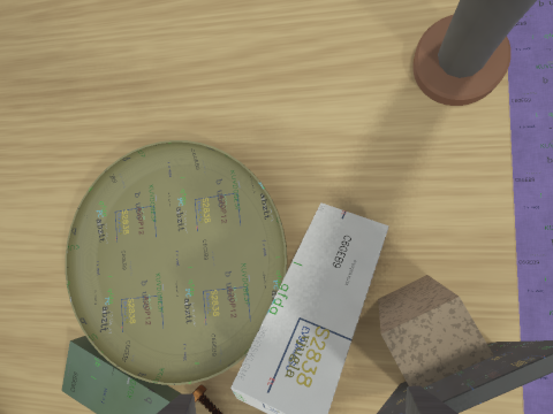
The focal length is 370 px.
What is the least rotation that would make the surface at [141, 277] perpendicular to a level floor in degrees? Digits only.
90
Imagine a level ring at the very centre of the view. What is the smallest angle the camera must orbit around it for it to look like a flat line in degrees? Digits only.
74
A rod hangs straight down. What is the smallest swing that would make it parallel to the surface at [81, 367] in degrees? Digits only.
73
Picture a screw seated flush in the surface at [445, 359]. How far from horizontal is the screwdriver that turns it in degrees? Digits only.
90
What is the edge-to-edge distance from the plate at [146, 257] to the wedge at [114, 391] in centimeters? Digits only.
0.5
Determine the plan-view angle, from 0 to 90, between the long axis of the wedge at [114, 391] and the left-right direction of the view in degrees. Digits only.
24
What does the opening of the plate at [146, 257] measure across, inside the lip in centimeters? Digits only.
26.1
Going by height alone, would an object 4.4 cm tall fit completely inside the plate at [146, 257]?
no
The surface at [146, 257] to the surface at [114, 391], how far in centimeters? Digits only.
15.5
